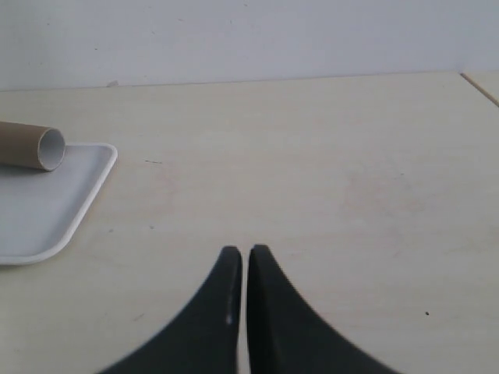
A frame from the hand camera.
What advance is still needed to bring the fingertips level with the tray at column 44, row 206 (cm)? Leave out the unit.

27.5

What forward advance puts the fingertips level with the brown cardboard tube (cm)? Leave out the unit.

32.5

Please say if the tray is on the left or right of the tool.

left

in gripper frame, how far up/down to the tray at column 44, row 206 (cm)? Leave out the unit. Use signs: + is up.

-10.7

